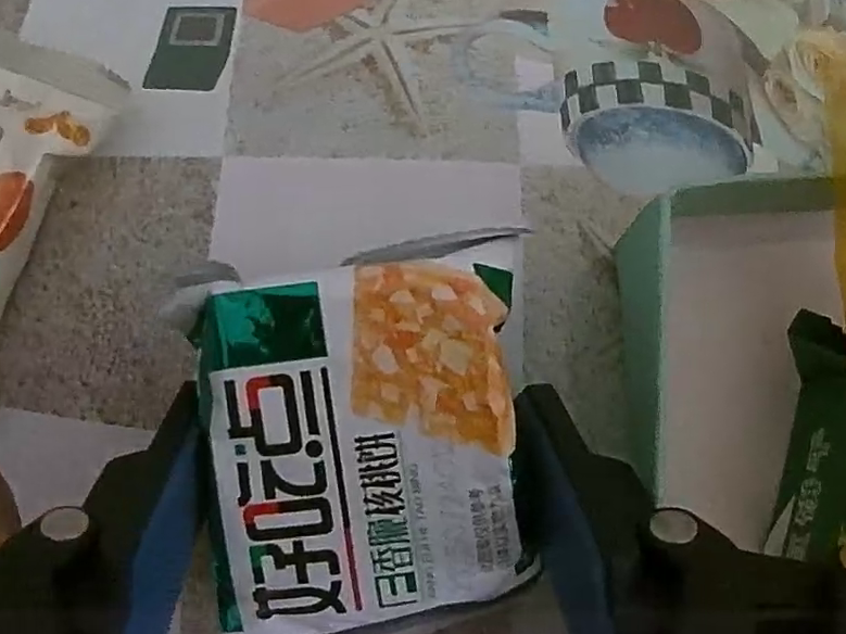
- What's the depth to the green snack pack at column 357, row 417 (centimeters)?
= 9.5
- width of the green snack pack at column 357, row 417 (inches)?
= 1.8
